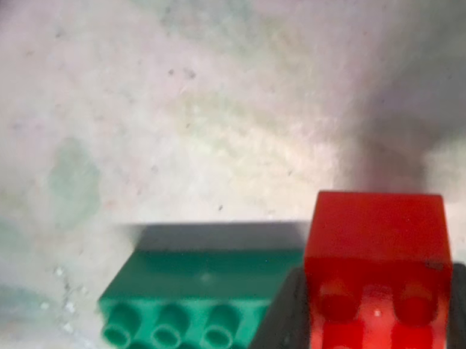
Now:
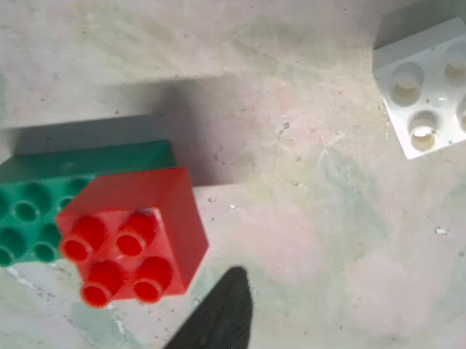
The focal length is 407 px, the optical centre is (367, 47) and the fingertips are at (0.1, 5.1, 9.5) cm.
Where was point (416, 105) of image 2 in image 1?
out of view
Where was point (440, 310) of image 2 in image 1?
out of view
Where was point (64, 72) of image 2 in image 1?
[164, 166]
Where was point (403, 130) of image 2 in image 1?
out of view
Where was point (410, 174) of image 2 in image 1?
out of view
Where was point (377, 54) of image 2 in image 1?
out of view
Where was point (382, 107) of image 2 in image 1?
out of view
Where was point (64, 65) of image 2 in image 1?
[165, 158]
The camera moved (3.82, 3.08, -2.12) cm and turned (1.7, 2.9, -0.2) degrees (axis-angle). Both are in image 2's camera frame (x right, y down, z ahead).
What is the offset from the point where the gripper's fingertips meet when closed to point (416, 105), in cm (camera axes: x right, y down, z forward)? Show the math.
In image 1: out of view, so can't triangulate
Depth ≈ 12.3 cm
Right of the camera = (x - centre x) × depth / focal length = (416 - 367) × 12.3 / 407 = 1.5 cm
Down from the camera = (y - centre y) × depth / focal length = (105 - 47) × 12.3 / 407 = 1.8 cm
Offset = (right, down, depth) - fingertips = (1.5, 1.8, 12.3) - (0.1, 5.1, 9.5) = (1.4, -3.3, 2.8) cm
Is that point where the fingertips would close? no
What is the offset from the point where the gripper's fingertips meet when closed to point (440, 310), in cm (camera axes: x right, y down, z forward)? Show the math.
In image 1: out of view, so can't triangulate
Depth ≈ 17.7 cm
Right of the camera ≈ 3.2 cm
Down from the camera ≈ 10.7 cm
Offset = (right, down, depth) - fingertips = (3.2, 10.7, 17.7) - (0.1, 5.1, 9.5) = (3.1, 5.6, 8.2) cm
Is that point where the fingertips would close? no
